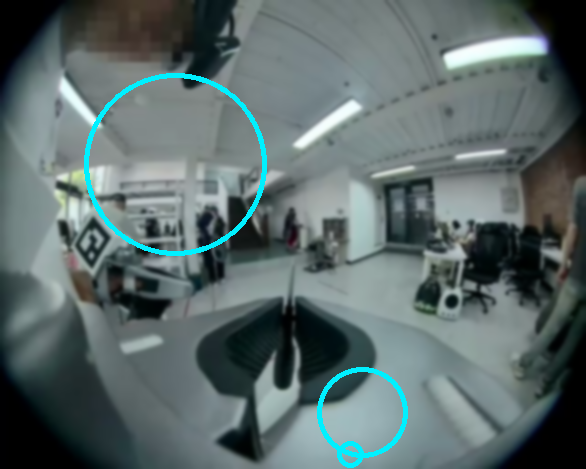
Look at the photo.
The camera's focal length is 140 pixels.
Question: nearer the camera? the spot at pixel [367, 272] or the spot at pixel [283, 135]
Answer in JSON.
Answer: {"estimate": "spot at pixel [283, 135]"}

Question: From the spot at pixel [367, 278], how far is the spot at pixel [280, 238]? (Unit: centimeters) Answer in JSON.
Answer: {"estimate_cm": 404}

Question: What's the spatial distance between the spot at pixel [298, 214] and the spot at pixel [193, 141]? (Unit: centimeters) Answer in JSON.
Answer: {"estimate_cm": 429}

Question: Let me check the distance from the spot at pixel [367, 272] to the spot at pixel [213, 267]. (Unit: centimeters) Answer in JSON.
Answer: {"estimate_cm": 375}

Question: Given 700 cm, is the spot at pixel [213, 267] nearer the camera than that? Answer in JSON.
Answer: {"estimate": true}

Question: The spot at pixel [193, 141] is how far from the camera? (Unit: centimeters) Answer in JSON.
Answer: {"estimate_cm": 239}

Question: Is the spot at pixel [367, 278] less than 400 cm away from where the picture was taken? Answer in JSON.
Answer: {"estimate": true}

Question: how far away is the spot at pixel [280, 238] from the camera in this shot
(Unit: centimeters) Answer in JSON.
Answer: {"estimate_cm": 614}

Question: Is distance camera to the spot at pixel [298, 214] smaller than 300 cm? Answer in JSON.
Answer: {"estimate": false}

